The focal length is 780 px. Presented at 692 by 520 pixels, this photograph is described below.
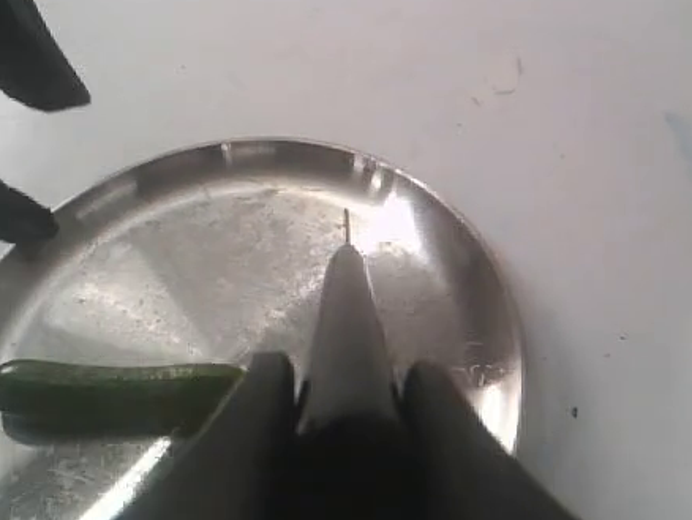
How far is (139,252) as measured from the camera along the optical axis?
0.40m

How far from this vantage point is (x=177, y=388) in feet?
1.09

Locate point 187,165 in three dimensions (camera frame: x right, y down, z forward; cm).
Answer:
(-8.6, -5.1, 42.0)

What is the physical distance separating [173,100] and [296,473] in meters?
0.41

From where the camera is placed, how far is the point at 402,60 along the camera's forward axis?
0.48 metres

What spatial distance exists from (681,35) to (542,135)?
119mm

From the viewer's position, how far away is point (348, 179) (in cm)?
40.8

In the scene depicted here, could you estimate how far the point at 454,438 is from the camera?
0.298ft

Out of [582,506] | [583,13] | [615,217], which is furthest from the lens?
[583,13]

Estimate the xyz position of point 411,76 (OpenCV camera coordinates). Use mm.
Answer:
(40, -111, 467)

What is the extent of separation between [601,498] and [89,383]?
212 mm

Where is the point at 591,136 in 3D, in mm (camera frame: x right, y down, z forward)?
(133, -67, 420)

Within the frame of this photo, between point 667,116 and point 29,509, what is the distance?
14.48 inches

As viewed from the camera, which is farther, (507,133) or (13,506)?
(507,133)

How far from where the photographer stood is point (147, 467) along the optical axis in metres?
0.34

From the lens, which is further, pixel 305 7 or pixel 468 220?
pixel 305 7

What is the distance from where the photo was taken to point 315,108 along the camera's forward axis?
0.46m

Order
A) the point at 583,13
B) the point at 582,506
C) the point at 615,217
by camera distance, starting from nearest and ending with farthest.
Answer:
1. the point at 582,506
2. the point at 615,217
3. the point at 583,13

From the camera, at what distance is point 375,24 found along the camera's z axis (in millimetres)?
501

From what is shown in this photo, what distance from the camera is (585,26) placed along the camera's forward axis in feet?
1.56

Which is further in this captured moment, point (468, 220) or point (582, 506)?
point (468, 220)

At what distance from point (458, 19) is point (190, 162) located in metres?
0.20

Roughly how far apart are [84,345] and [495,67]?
279 millimetres
